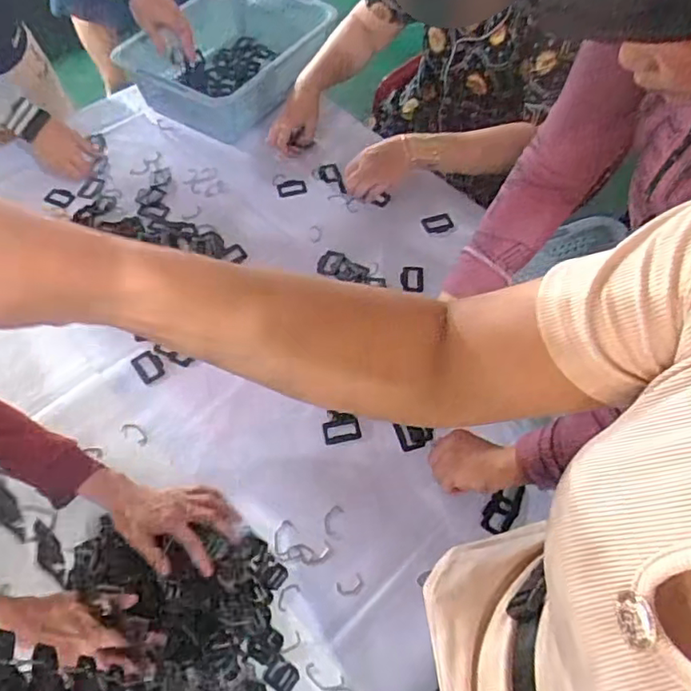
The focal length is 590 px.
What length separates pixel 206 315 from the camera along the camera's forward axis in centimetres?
27.0

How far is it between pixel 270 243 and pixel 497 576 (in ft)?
2.385

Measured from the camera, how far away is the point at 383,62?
1.239 m

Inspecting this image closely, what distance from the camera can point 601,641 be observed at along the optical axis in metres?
0.233

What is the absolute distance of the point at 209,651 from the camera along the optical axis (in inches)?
26.27

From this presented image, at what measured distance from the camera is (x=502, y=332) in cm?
31.7

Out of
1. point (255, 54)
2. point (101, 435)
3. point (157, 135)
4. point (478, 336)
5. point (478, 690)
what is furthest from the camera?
point (255, 54)

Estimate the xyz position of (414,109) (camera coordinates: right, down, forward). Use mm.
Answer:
(144, -489, 1232)

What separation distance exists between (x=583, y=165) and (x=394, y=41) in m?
0.705

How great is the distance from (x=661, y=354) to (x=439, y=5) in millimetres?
1250

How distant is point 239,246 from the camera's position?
1.026 m

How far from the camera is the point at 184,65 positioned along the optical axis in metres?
1.165

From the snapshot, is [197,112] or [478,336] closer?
[478,336]

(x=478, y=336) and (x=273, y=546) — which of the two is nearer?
(x=478, y=336)

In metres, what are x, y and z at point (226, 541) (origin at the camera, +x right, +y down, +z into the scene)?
(-0.147, 0.241, 0.732)

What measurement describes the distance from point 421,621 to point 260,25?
4.167 feet

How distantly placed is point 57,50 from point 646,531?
2409 millimetres

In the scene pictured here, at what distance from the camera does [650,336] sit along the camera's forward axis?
0.266 metres

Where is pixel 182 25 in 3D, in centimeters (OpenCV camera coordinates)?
(-32.6, -64.1, 118.8)

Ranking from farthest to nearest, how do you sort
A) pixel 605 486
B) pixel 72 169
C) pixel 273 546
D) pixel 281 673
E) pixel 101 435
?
pixel 72 169, pixel 101 435, pixel 273 546, pixel 281 673, pixel 605 486

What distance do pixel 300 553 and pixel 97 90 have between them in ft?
7.136

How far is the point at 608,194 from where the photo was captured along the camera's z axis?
3.194 feet

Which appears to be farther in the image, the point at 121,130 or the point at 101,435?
the point at 121,130
